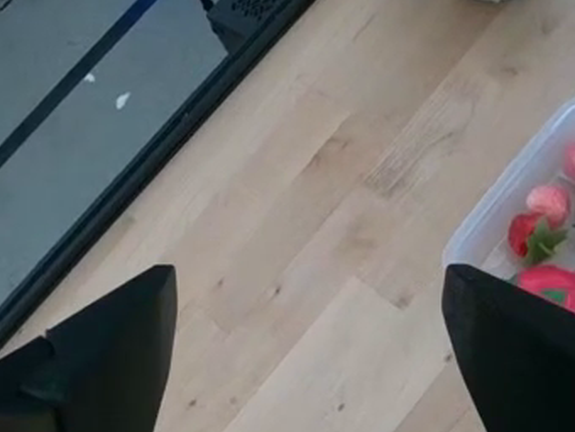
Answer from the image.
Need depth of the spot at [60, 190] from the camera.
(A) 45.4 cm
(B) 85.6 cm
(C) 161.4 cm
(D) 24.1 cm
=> C
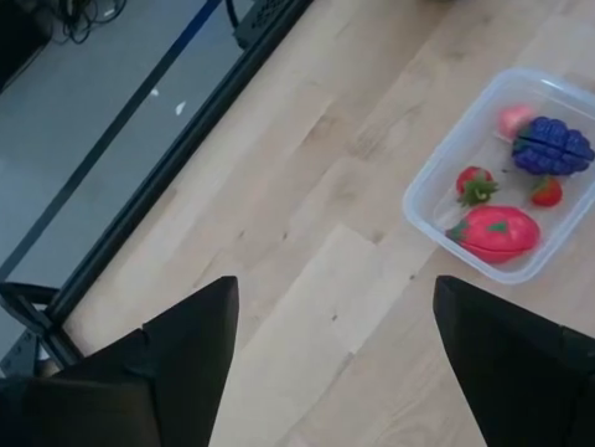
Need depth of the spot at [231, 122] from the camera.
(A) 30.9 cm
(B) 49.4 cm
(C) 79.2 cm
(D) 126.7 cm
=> B
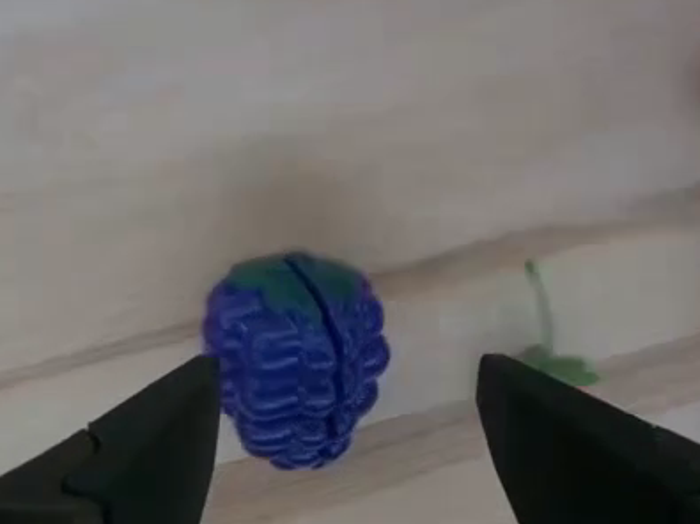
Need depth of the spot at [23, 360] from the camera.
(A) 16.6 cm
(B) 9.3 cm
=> A
